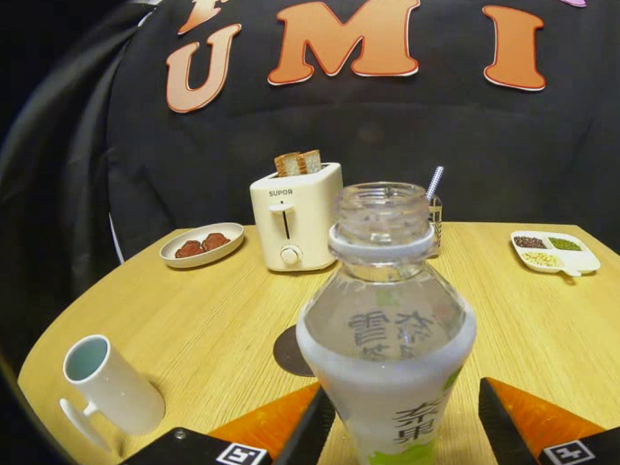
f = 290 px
Input: Looking at this photo, is pixel (470, 67) farther from the camera than pixel (341, 436)?
a) No
b) Yes
Output: b
Input: Camera distance of pixel (510, 242)?
a) 0.705 m
b) 0.472 m
Output: b
Input: Is pixel (426, 241) further away from the camera than pixel (576, 83)?
a) No
b) Yes
Output: a
Input: I need the actual distance from pixel (426, 241) to pixel (341, 436), not the on-screen one.
a) 0.129 m
b) 0.084 m
c) 0.304 m
d) 0.198 m
Output: d
Input: Depth reading at pixel (404, 373)?
a) 0.050 m
b) 0.034 m
c) 0.104 m
d) 0.072 m
Output: d
